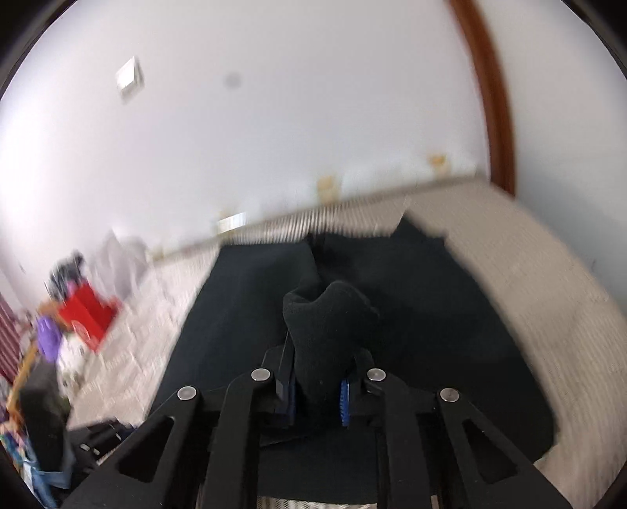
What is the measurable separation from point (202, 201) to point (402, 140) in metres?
0.476

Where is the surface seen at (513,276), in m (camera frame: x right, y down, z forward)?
(0.220, 0.012, 0.205)

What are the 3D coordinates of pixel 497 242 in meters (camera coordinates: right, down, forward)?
(0.236, -0.030, 0.252)

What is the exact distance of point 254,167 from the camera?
1.566 feet

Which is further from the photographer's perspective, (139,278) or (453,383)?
(139,278)

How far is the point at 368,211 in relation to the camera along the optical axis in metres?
0.418

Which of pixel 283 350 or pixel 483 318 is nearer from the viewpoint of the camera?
pixel 283 350

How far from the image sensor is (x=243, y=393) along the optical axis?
0.218 feet

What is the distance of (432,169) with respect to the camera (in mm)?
407

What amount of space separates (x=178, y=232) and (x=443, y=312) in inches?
25.08

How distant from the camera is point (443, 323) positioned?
6.75 inches

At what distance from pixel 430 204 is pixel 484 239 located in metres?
0.133

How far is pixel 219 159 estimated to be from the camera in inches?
18.32

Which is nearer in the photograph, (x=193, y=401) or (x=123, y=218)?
(x=193, y=401)

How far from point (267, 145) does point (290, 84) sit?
139 mm

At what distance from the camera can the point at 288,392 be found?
7.2cm

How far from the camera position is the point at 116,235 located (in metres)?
0.585

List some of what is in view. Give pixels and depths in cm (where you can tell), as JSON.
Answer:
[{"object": "red box", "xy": [88, 317]}, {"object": "garment", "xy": [329, 329]}, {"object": "dark cloth", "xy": [431, 313], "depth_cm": 17.9}]
